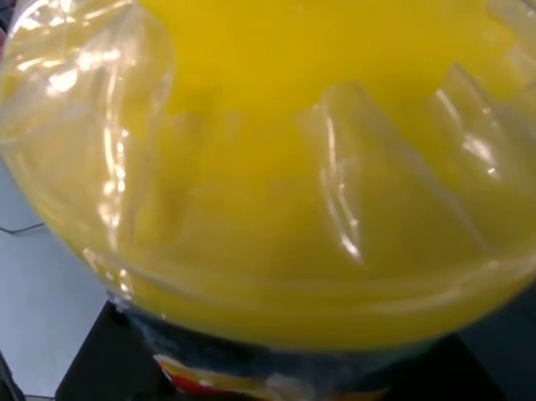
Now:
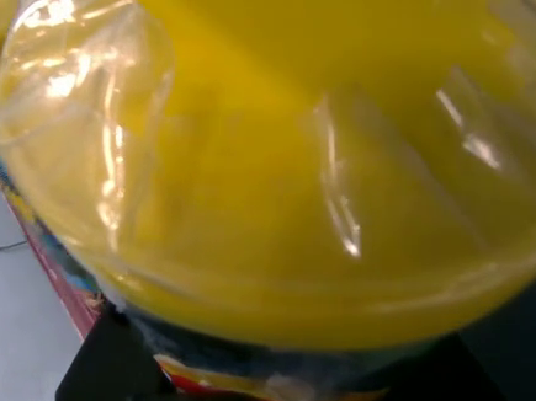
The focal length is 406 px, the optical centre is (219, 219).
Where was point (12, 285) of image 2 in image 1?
[28, 267]
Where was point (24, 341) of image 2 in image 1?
[39, 319]
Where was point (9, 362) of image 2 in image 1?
[25, 339]
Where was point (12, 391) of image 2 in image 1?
[29, 367]
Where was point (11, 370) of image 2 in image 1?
[28, 347]
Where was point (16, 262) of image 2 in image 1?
[31, 244]
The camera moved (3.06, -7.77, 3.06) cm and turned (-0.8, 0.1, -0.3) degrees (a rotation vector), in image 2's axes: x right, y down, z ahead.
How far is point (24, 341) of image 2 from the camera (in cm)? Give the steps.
Match in image 1: (39, 319)
Lens distortion: small
Corrected for the turn = (39, 319) rotated by (0.8, -0.1, 0.3) degrees = (38, 312)
Shift in y = 312 − 341 = -29 px
Pixels from centre = 312 − 219 = 93 px
Depth = (focal length × move down − pixels from centre × move ahead) ÷ shift = (406 × (-7.77) − 93 × 3.06) ÷ (-29) = (-3154.62 − 284.58) ÷ (-29) = -3439.2 ÷ (-29) = 118.6 cm
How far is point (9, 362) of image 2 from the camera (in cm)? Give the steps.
Match in image 1: (25, 339)
Lens distortion: small
Corrected for the turn = (25, 339) rotated by (0.8, -0.1, 0.3) degrees = (24, 332)
Shift in y = 332 − 362 = -30 px
Pixels from centre = 332 − 219 = 113 px
Depth = (focal length × move down − pixels from centre × move ahead) ÷ shift = (406 × (-7.77) − 113 × 3.06) ÷ (-30) = (-3154.62 − 345.78) ÷ (-30) = -3500.4 ÷ (-30) = 116.7 cm
